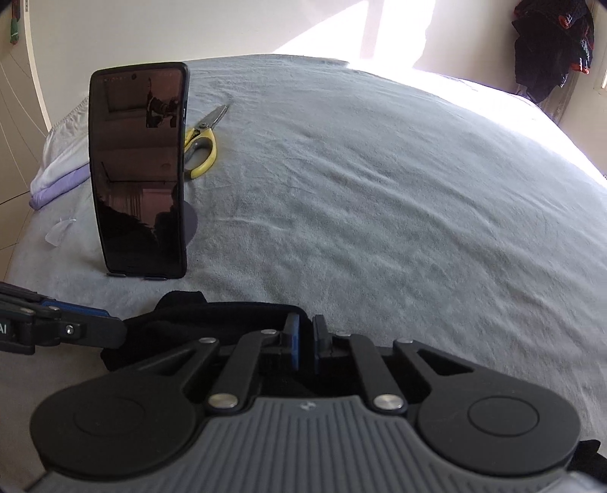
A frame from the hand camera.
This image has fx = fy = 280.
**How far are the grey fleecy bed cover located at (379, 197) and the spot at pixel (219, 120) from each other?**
27.1 centimeters

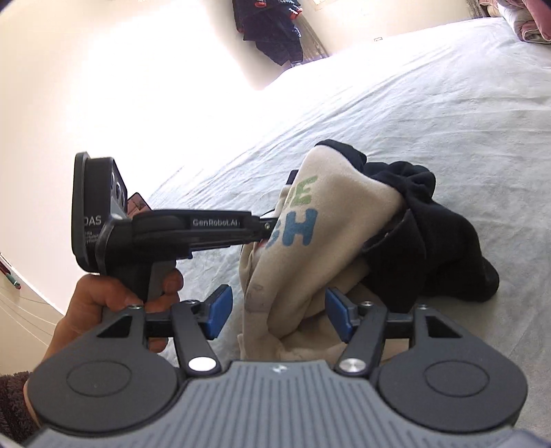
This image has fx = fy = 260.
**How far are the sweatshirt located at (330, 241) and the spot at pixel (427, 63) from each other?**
72.2 centimeters

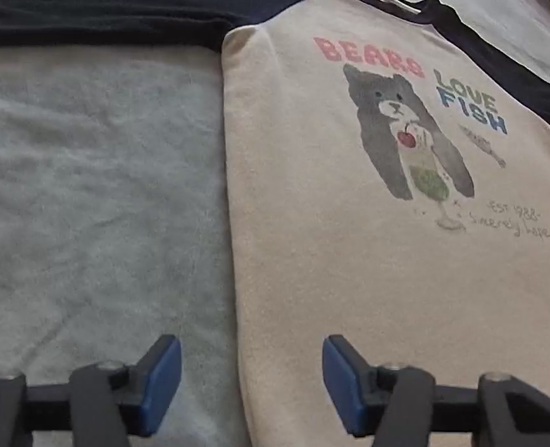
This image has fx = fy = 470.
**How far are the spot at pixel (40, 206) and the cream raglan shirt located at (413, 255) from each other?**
20.2 centimeters

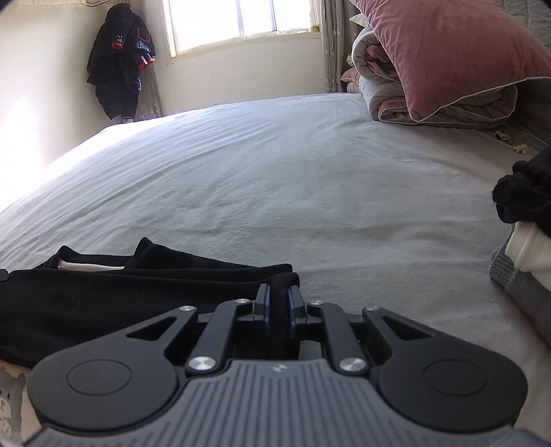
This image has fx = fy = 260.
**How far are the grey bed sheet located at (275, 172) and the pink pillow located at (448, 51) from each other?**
43.0 centimeters

